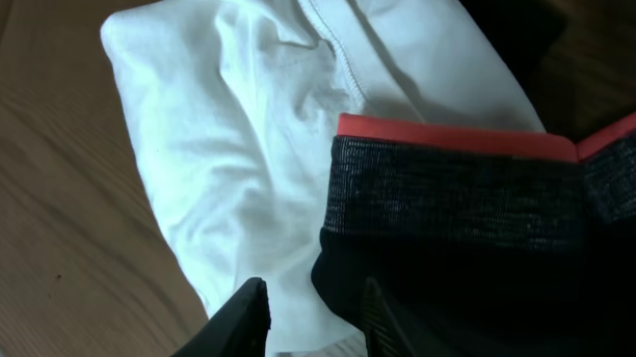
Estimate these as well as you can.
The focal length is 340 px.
In camera coordinates, point (299, 126) has a depth of 16.5 centimeters.
In camera coordinates, point (400, 65) has a depth of 15.3 centimeters.
In camera coordinates, point (213, 176) has a depth of 17.9 centimeters.
In camera coordinates, point (269, 220) has a depth of 16.9 centimeters.
